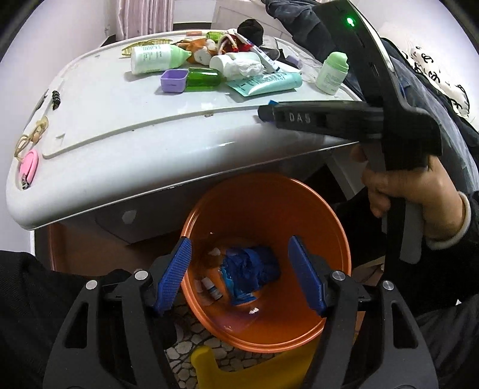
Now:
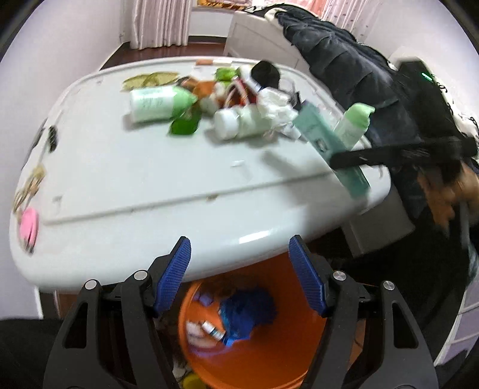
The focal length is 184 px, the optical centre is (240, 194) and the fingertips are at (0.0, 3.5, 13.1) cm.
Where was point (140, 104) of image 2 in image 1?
[142, 57]
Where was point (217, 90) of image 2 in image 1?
[209, 44]
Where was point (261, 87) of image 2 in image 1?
[248, 39]
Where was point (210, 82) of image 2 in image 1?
[201, 39]
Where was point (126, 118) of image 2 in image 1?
[127, 74]
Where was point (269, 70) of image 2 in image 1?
[253, 24]
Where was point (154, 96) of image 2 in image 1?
[153, 51]
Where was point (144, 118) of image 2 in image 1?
[144, 69]
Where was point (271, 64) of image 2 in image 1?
[255, 20]
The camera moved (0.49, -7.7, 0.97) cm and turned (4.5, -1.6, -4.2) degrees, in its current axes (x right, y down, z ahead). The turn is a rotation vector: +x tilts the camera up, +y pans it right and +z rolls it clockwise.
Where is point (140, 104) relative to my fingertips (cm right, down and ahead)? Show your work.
Same point in image 1: (142, 57)
Lens distortion: too large to triangulate
Depth by eye ≈ 18.2 cm
Right of the camera ≈ -12.2 cm
Down from the camera ≈ -11.0 cm
From the fingertips = (right, down, depth) - fingertips = (-12.2, -11.0, 18.2) - (0.0, 3.5, 13.1) = (-12.2, -14.5, 5.1) cm
Between the fingers? no
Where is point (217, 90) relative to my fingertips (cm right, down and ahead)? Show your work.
Same point in image 1: (209, 44)
Lens distortion: too large to triangulate
Depth by eye ≈ 22.3 cm
Right of the camera ≈ -3.1 cm
Down from the camera ≈ -14.3 cm
From the fingertips = (right, down, depth) - fingertips = (-3.1, -14.3, 22.3) - (0.0, 3.5, 13.1) = (-3.1, -17.8, 9.2) cm
Between the fingers? no
